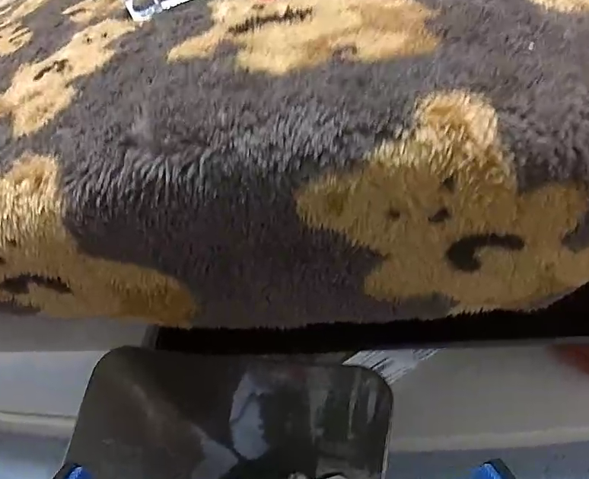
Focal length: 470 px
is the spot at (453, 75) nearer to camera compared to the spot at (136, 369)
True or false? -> True.
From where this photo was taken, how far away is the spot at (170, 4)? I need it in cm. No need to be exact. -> Depth: 26 cm.
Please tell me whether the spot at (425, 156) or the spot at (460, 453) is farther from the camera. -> The spot at (460, 453).
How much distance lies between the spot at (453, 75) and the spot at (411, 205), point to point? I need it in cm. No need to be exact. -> Looks like 5 cm.
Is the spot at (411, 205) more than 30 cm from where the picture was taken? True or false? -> False.
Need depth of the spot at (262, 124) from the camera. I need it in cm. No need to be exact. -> Approximately 15 cm.
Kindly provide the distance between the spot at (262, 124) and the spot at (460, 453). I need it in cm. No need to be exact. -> ~41 cm
